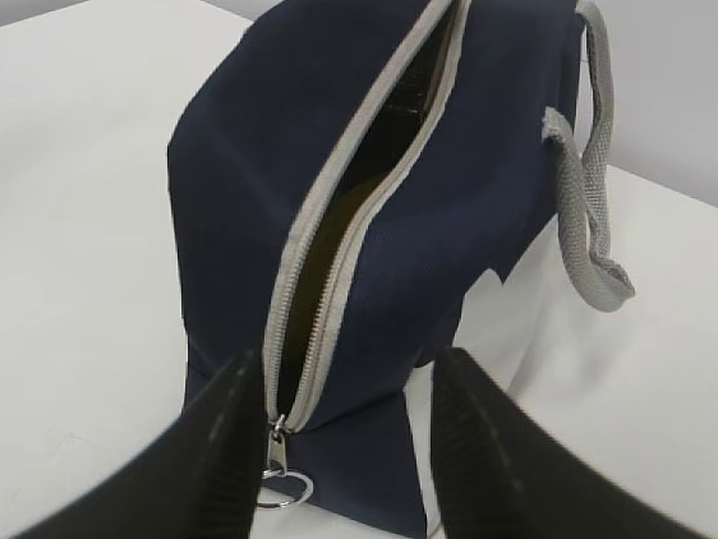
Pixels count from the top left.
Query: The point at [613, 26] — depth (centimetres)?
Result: Approx. 51.9 cm
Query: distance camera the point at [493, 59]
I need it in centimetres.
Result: Approx. 26.2 cm
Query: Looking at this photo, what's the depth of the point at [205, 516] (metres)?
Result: Approx. 0.074 m
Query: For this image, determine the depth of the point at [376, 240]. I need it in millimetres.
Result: Approx. 203 mm
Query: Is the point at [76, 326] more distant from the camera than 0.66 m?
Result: Nope
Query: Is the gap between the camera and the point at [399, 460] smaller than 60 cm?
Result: Yep
